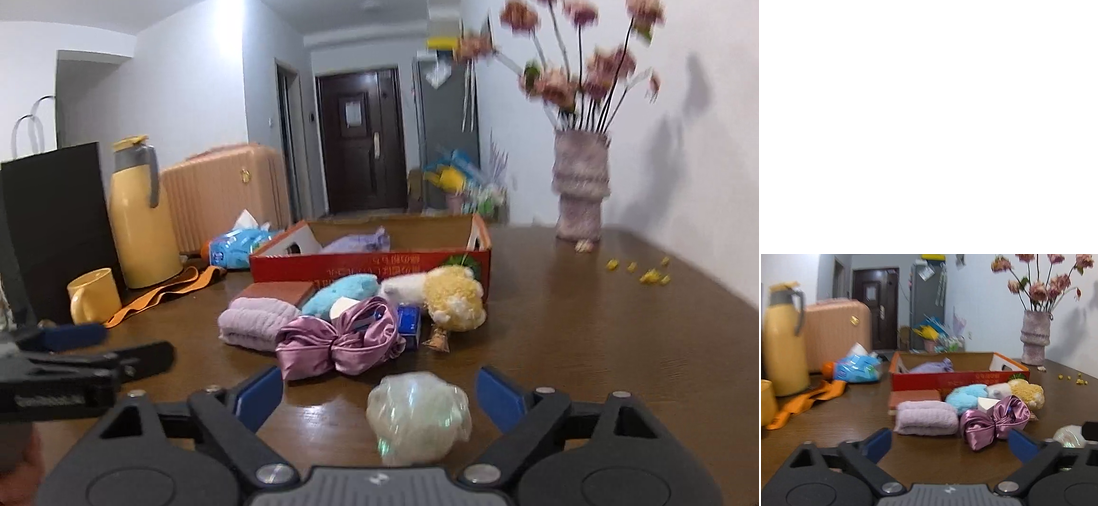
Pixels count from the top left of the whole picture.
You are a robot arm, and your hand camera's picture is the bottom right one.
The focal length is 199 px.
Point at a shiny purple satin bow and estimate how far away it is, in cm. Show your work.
Position in the image: (993, 423)
Endpoints: (961, 434), (1028, 407)
Span in the image = √((1028 - 961)² + (434 - 407)²) = 72 px
True span ≈ 11.1 cm
Distance from the camera = focal length × true span / span in the image = 199 × 11.1 / 72 = 30.7 cm
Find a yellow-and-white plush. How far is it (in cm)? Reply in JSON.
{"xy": [1025, 394], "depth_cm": 37.2}
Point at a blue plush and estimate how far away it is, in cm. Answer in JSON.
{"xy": [967, 398], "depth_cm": 35.7}
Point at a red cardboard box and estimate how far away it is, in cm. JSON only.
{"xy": [960, 381], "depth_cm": 42.6}
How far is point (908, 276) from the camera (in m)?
4.238
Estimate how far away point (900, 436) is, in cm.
30.4
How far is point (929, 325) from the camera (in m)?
2.851
